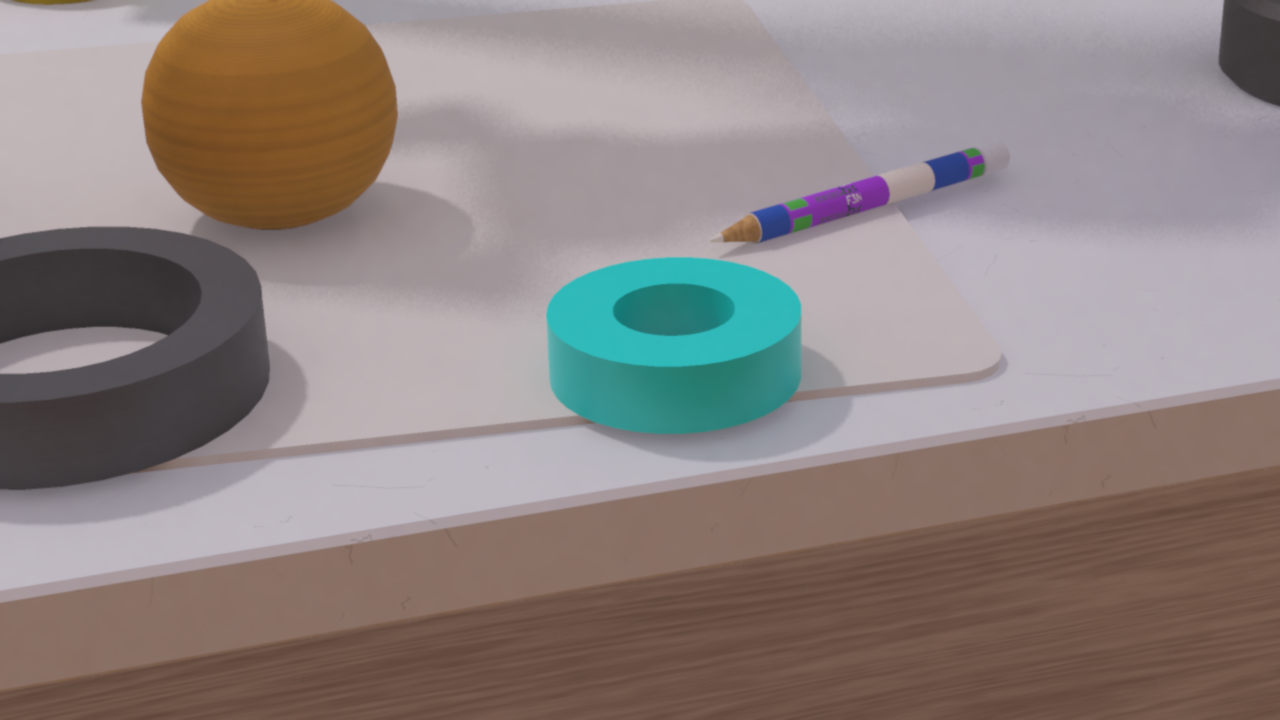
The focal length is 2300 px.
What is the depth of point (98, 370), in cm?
56.3
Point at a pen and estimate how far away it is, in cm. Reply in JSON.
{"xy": [867, 194], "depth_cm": 69.5}
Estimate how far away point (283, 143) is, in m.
0.660
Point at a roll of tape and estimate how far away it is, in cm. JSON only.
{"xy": [674, 369], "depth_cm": 56.8}
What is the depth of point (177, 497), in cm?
56.0
